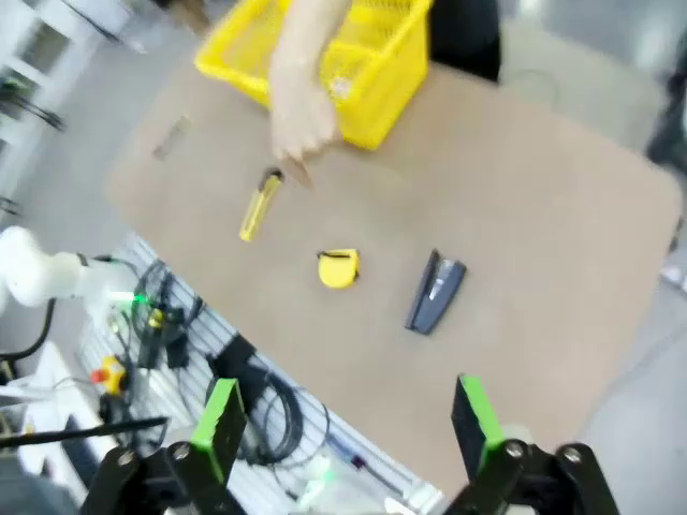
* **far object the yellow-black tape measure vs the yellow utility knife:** yellow utility knife
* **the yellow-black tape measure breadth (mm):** 65
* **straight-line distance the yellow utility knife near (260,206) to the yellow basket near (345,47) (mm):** 366
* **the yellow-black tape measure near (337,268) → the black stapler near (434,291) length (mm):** 150
